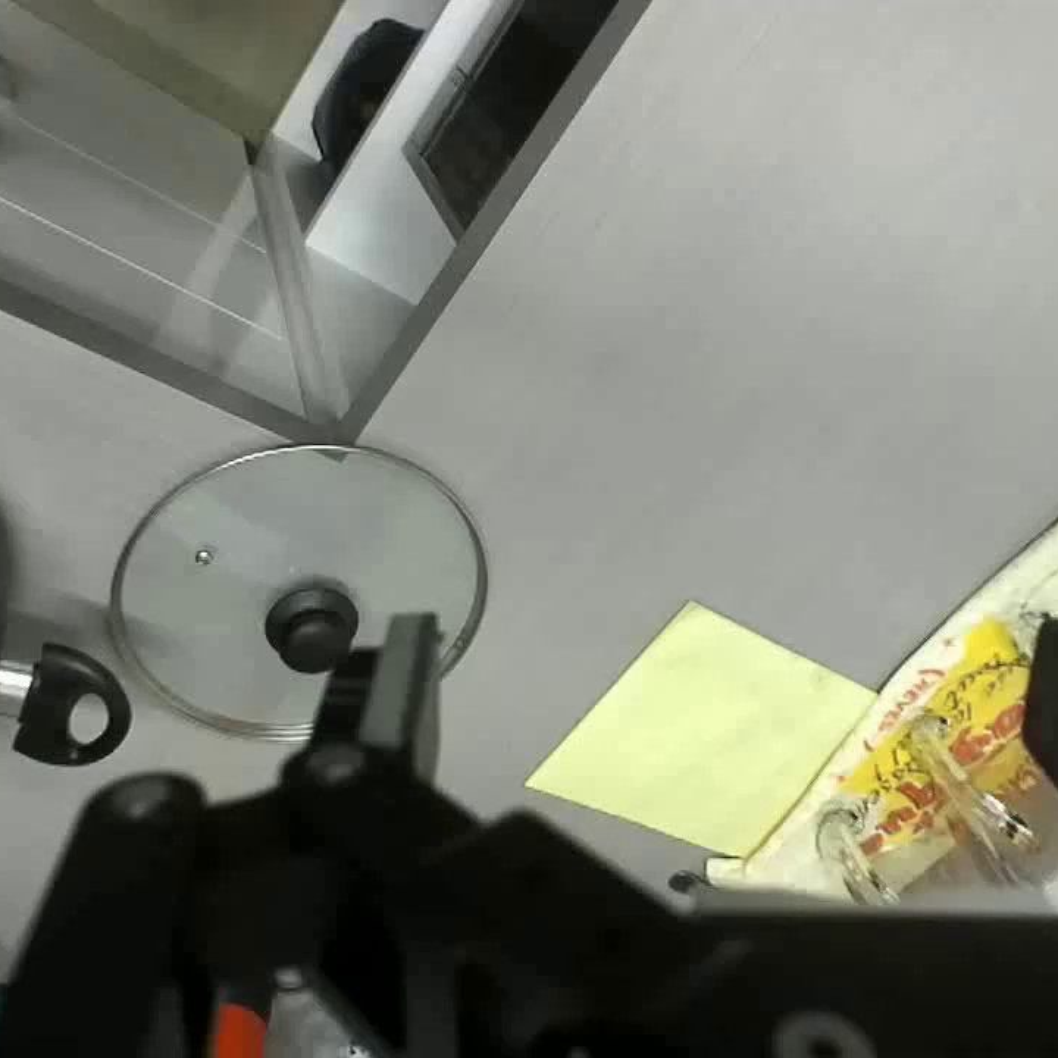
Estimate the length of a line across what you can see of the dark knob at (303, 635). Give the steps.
Real span ~ 5.7 cm
Edge pixels: (282, 658), (344, 595)
Span in the image = sqrt((344 - 282)**2 + (658 - 595)**2) = 88 px
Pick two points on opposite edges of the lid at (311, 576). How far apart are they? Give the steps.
Real span ~ 24.3 cm
Edge pixels: (128, 662), (461, 507)
Span in the image = sqrt((461 - 128)**2 + (662 - 507)**2) = 367 px
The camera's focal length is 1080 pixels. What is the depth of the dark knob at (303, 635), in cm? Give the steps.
Depth = focal length * real span / span in the image = 1080 * 5.7 / 88 = 70.0 cm
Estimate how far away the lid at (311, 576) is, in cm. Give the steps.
Depth = focal length * real span / span in the image = 1080 * 24.3 / 367 = 71.5 cm
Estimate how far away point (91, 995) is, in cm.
8.4
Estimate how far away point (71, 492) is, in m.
0.64
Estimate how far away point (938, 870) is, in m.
0.97
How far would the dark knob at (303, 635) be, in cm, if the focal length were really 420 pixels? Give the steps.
Depth = focal length * real span / span in the image = 420 * 5.7 / 88 = 27.2 cm
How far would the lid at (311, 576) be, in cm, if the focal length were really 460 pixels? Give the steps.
Depth = focal length * real span / span in the image = 460 * 24.3 / 367 = 30.5 cm
